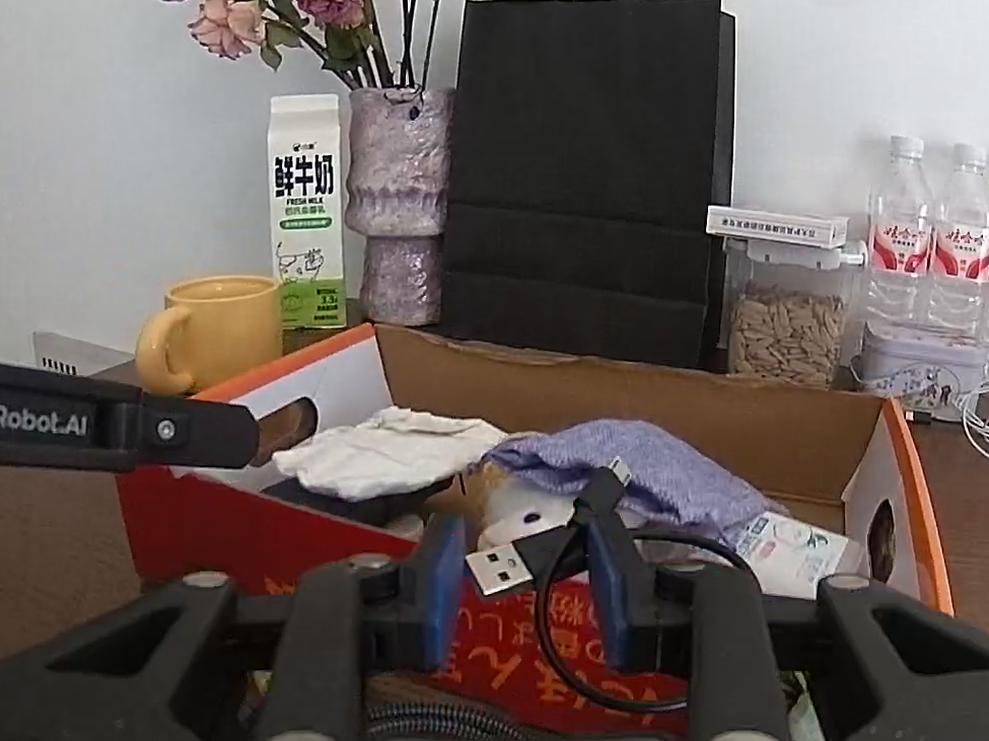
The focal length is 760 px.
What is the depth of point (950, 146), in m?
0.593
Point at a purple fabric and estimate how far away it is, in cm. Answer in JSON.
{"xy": [718, 506], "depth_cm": 28.8}
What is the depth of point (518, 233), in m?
0.675
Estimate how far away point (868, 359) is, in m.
0.563
